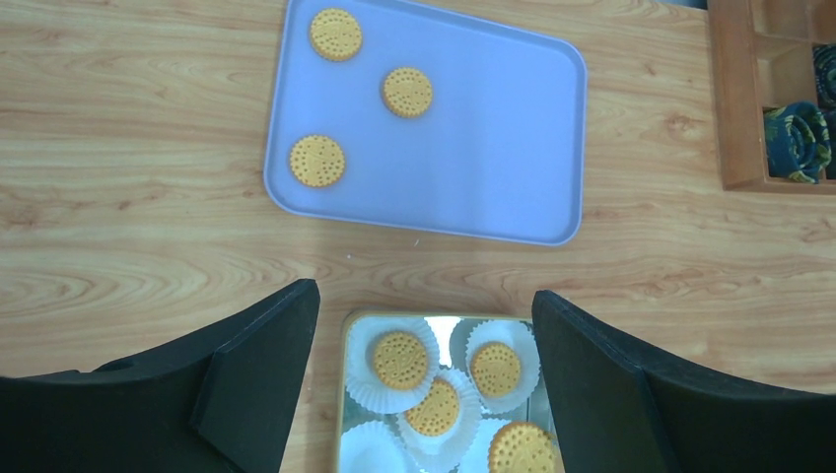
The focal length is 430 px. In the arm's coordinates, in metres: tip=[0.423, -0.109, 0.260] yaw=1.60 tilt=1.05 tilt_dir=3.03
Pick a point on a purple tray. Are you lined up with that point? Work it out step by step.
Purple tray: pixel (493, 128)
Going straight down, the gripper lands at: (360, 302)
Offset right in the picture ~ 0.124 m
Offset up in the picture ~ 0.177 m
Picture right, in the arm's axes = (cos(yaw), sin(yaw)) = (cos(1.60), sin(1.60)) = (-0.029, 1.000)
Picture up, in the arm's axes = (-sin(yaw), cos(yaw)) = (-1.000, -0.029)
Move = offset right * picture right + offset up * picture up = 0.124 * (-0.029, 1.000) + 0.177 * (-1.000, -0.029) = (-0.181, 0.119) m
Target = tip + move = (0.423, -0.109) + (-0.181, 0.119) = (0.242, 0.010) m
Distance to move = sqrt((-0.181)**2 + 0.119**2) = 0.217 m
Lined up (within 0.02 m)? 0.217 >= 0.02, so no
